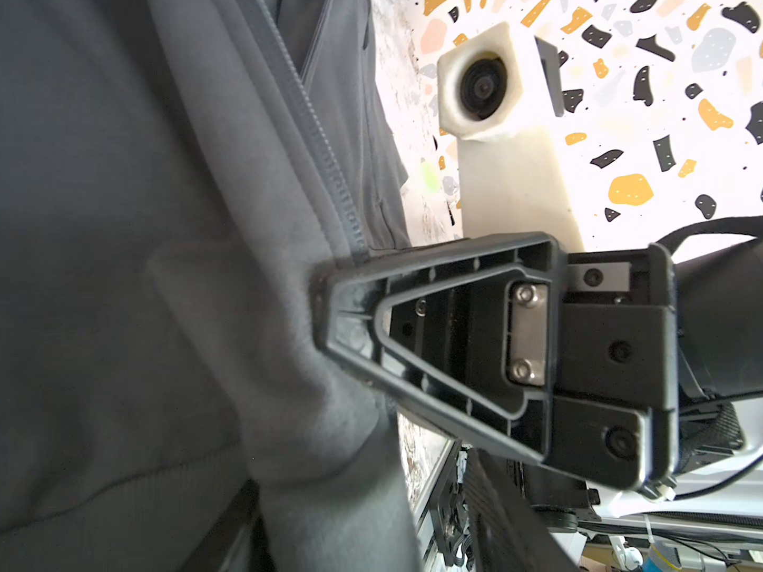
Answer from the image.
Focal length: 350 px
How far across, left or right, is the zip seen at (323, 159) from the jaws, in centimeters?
1.1 centimeters left

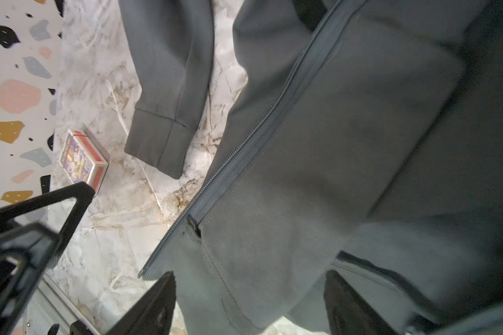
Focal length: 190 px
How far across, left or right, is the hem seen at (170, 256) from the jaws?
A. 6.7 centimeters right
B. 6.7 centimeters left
B

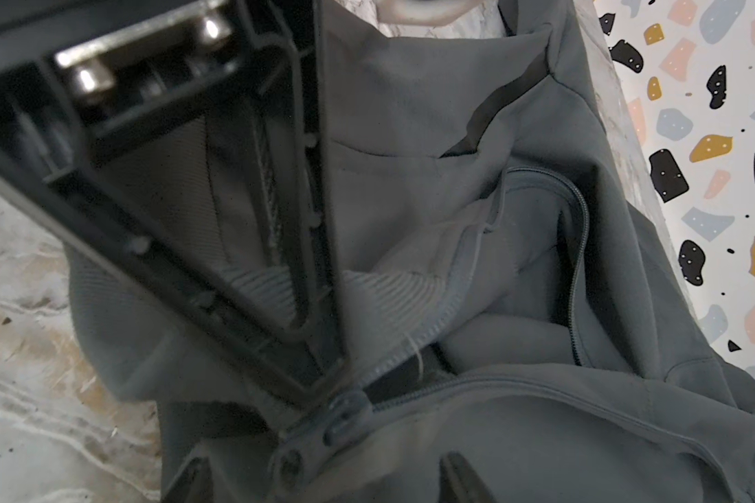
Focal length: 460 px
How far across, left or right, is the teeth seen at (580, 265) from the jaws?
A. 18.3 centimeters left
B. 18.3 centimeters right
B

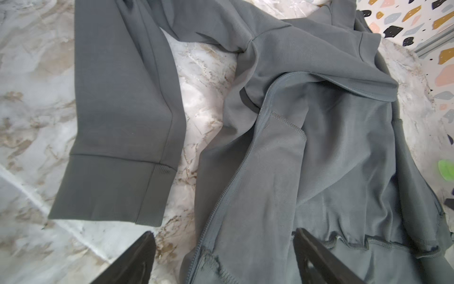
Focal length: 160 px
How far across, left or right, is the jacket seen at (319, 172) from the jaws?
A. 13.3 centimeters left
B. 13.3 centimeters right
B

